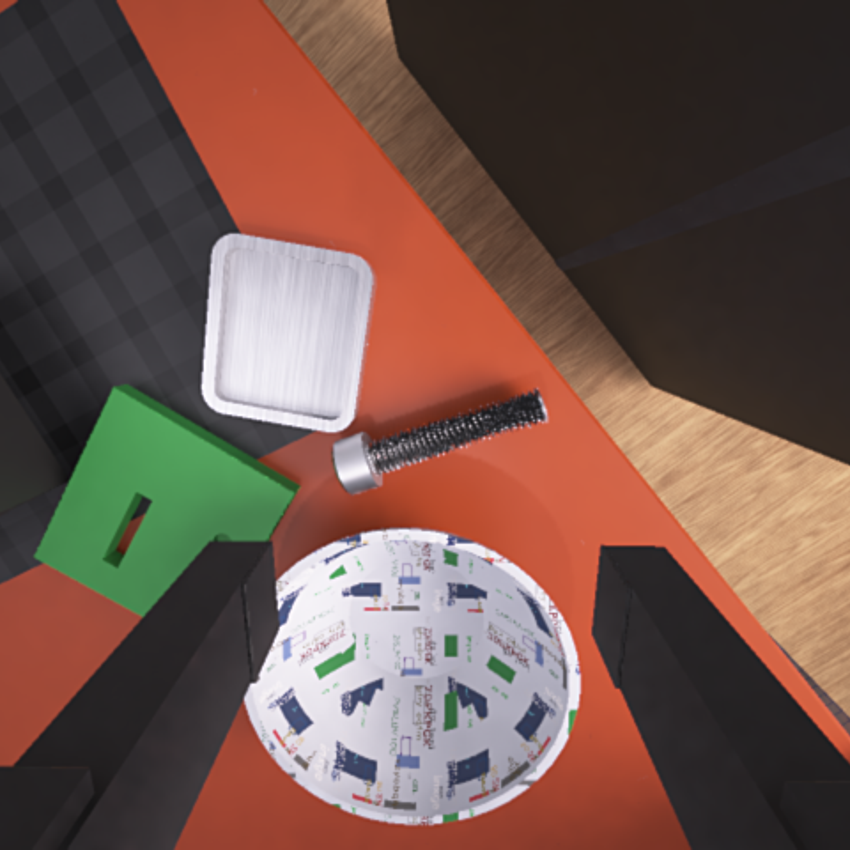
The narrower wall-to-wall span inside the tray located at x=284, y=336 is 7.0 centimeters.
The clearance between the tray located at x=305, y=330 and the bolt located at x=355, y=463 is 0.5 centimeters.
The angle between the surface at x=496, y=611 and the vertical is 41°.
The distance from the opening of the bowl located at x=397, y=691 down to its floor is 5.8 centimeters.
